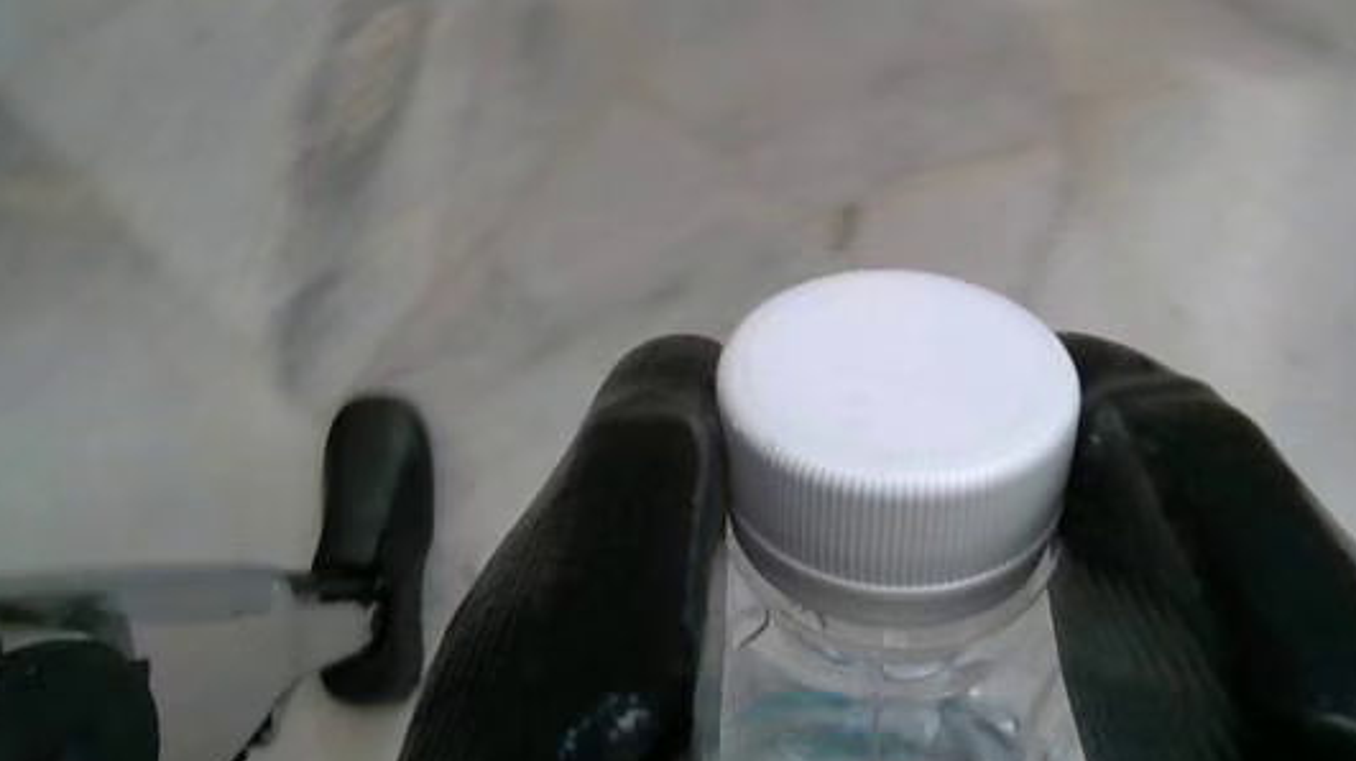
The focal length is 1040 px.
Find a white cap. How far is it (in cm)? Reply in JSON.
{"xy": [900, 407], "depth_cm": 7.8}
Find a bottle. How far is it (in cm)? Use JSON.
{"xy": [956, 458], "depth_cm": 7.4}
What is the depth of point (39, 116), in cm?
80.8
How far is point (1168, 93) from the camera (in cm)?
77.8
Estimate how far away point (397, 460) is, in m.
0.655
